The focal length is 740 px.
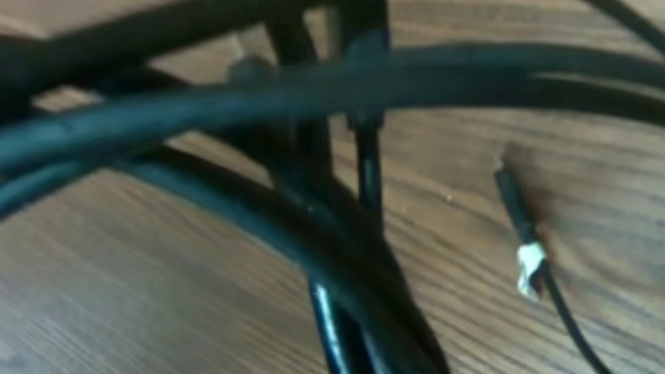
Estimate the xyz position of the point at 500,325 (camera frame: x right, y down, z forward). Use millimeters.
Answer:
(59, 48, 252)

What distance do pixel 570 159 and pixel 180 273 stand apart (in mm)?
186

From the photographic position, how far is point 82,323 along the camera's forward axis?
15.05 inches

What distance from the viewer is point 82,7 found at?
0.390 metres

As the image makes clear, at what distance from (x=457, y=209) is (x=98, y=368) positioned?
206mm

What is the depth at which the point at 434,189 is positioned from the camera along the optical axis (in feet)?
0.881

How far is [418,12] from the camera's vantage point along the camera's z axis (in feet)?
0.899

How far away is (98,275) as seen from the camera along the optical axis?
376 millimetres

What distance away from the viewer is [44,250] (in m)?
0.401

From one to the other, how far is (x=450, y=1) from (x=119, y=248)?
20.0 centimetres

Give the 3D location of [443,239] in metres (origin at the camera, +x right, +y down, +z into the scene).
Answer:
(0.041, 0.019, 0.266)

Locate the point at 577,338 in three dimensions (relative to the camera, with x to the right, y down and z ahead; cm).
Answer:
(8.1, 5.0, 23.4)

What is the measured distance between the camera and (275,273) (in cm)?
31.2

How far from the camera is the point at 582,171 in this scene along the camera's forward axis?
0.773 feet

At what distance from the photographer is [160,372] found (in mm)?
349
